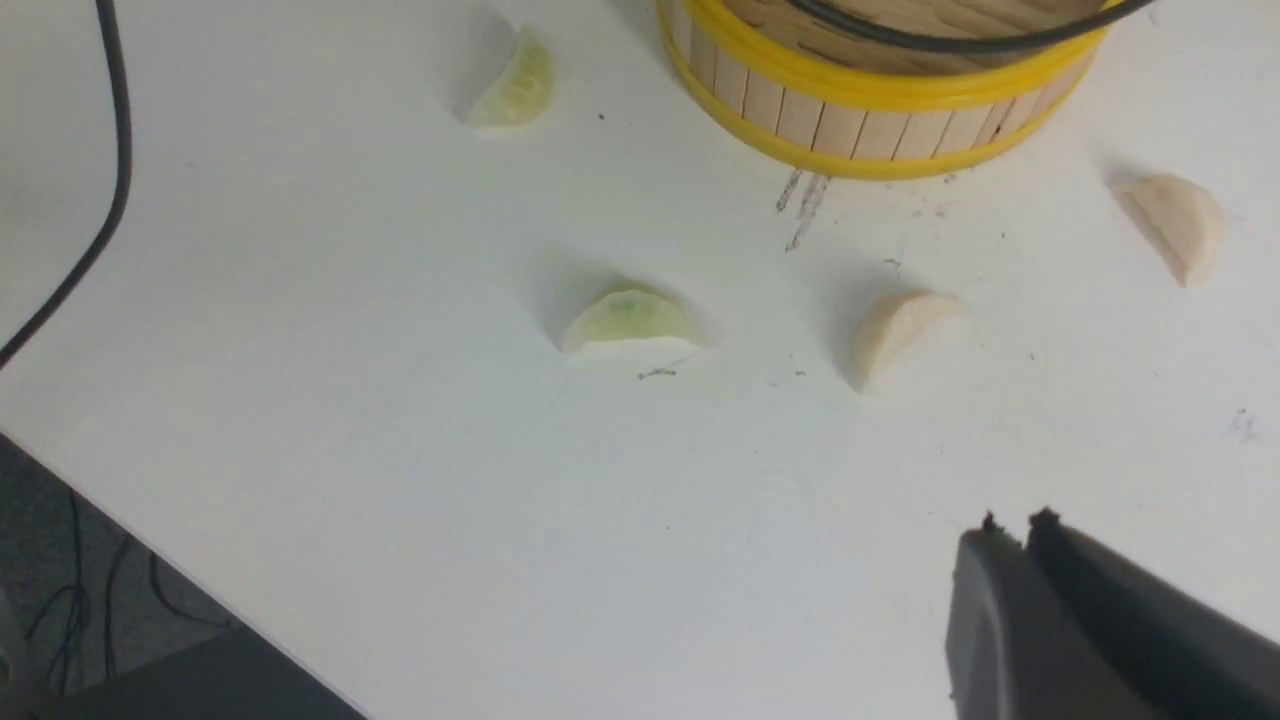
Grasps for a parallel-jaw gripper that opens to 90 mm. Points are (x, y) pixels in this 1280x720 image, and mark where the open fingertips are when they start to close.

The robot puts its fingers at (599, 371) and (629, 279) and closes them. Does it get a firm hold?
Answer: Yes

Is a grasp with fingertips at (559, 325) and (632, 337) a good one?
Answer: No

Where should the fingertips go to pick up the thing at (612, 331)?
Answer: [[559, 296], [702, 360]]

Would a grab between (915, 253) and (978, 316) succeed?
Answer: No

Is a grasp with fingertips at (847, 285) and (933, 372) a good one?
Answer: Yes

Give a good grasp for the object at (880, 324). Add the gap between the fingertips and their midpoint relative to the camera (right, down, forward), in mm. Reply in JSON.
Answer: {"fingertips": [[865, 287], [930, 356]], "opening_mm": 42, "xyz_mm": [106, -24, 402]}

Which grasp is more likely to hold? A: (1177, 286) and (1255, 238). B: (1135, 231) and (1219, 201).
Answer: B

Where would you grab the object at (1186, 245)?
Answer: [[1130, 229], [1227, 217]]

